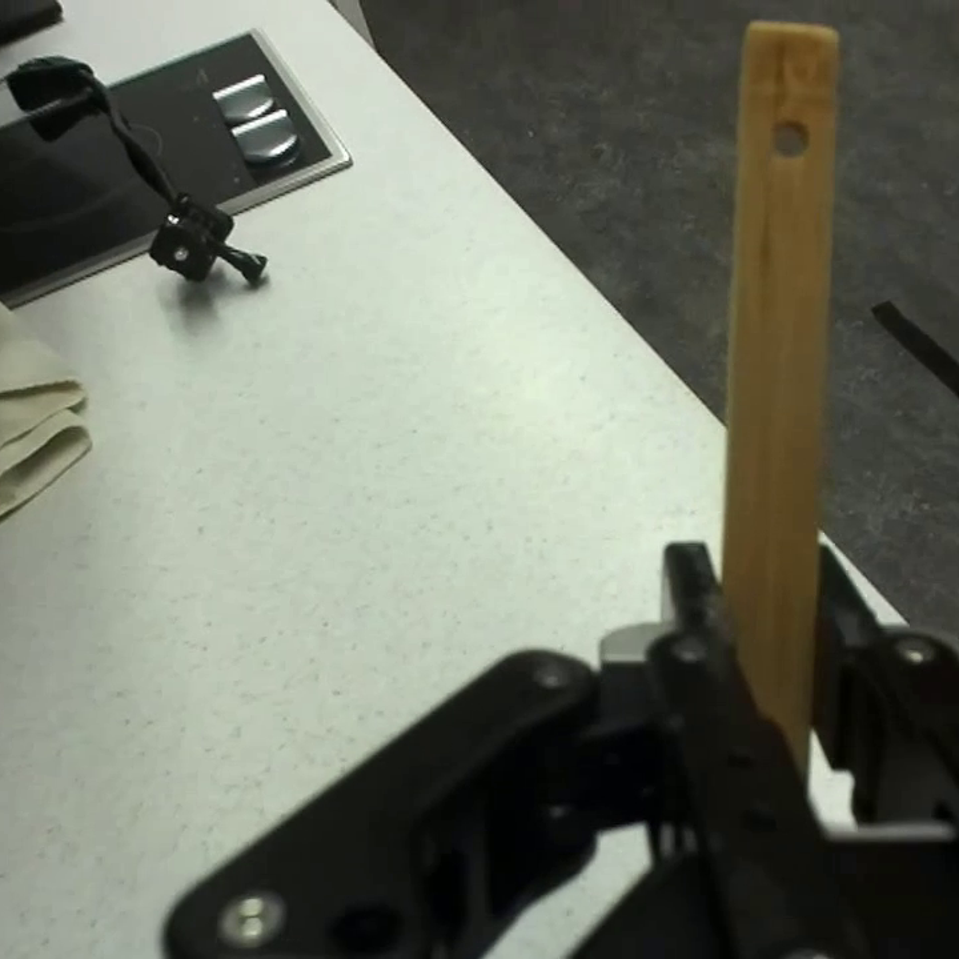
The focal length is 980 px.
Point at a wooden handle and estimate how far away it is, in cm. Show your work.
Location: (786, 124)
Edges: (727, 396), (823, 400)
Span in pixels = √((823 − 727)² + (400 − 396)²) = 96 px
Physical span ≈ 1.4 cm
Distance from the camera = focal length × physical span / span in pixels = 980 × 1.4 / 96 = 14.3 cm
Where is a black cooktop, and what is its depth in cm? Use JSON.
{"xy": [16, 211], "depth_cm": 71.4}
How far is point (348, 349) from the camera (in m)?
0.52
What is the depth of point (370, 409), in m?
0.48
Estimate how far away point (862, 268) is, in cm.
184.4
